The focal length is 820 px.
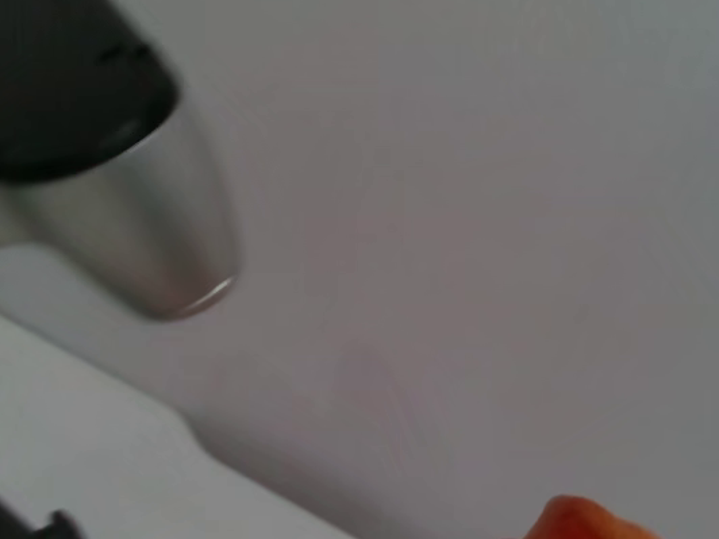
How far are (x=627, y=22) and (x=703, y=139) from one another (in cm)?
6.3

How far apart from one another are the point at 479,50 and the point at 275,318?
20.3 centimetres

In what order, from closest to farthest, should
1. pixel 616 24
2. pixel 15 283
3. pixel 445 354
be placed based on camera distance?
1. pixel 616 24
2. pixel 445 354
3. pixel 15 283

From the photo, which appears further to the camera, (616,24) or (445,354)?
(445,354)

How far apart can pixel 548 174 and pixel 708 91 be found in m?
0.08

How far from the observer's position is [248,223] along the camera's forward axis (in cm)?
48.3

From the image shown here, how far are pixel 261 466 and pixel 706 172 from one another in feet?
1.10

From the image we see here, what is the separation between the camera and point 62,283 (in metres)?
0.56

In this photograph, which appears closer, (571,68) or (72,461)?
(571,68)

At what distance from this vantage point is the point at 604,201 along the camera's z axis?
0.39 metres

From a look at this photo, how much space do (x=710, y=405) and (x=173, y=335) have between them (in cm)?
32.6

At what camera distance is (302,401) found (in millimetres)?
513

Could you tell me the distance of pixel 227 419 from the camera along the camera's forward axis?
0.55 m

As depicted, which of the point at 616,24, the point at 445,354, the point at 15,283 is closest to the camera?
the point at 616,24

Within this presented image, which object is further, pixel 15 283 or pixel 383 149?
pixel 15 283

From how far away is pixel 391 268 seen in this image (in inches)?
17.86

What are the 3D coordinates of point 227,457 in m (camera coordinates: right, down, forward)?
(-0.089, 0.128, 0.559)

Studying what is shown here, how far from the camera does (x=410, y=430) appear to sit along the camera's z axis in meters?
0.48

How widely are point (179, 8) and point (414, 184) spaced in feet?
0.53

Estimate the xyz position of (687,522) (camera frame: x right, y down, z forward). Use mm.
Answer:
(172, 133, 427)

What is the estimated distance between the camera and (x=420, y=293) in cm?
45.1

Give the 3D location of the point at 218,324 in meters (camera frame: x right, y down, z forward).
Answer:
(-0.089, 0.035, 0.520)

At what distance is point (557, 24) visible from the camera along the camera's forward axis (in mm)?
375
